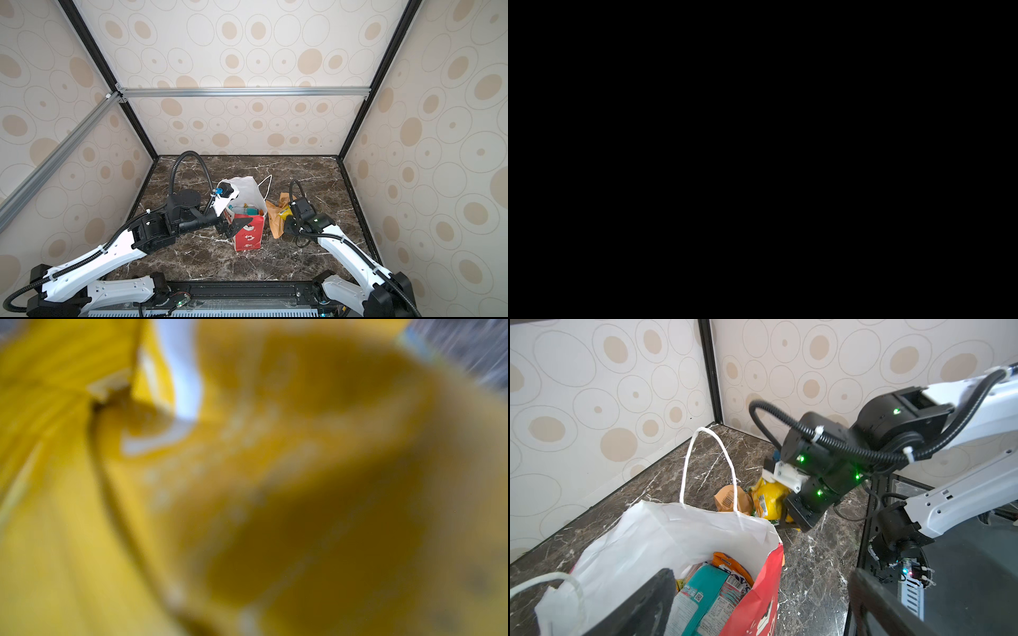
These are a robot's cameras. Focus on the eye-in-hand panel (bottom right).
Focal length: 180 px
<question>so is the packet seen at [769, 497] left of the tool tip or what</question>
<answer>nope</answer>
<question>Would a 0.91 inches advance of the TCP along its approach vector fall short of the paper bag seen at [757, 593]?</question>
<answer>yep</answer>
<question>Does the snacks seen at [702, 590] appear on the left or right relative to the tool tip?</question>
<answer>left</answer>
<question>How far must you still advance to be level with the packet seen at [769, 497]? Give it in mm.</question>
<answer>235 millimeters</answer>
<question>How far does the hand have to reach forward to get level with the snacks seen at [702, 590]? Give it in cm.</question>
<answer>14.7 centimeters</answer>
